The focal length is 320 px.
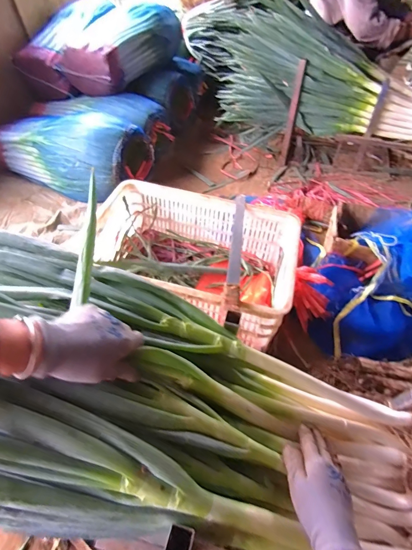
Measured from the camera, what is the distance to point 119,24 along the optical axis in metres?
1.920

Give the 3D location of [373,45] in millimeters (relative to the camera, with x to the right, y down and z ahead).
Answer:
(802, -1098, 1550)

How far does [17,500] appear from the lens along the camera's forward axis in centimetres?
31.4

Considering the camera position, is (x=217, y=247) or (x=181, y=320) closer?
(x=181, y=320)

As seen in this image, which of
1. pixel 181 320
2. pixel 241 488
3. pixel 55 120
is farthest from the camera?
pixel 55 120

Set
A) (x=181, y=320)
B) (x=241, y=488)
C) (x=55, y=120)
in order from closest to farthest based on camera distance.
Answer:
(x=241, y=488) → (x=181, y=320) → (x=55, y=120)

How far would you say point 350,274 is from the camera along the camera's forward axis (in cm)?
95.5

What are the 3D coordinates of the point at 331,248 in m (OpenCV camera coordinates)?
(0.386, -0.081, 0.994)

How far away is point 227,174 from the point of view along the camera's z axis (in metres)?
1.510

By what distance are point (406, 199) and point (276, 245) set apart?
0.834 m

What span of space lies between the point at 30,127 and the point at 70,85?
0.353 meters

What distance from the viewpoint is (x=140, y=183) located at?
3.011 ft

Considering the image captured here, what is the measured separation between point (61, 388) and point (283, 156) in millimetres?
1497

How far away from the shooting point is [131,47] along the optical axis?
52.95 inches

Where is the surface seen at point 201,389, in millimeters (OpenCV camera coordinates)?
(-6, 153, 433)

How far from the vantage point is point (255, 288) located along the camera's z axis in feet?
2.966

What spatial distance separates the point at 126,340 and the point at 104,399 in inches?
2.87

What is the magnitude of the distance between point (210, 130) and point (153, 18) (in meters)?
0.521

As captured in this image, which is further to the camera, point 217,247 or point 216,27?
point 216,27

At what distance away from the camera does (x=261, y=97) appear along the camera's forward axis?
1.444 metres

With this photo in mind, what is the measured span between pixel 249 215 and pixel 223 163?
0.745 m

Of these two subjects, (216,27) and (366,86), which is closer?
(366,86)

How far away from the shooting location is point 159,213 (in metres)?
0.979
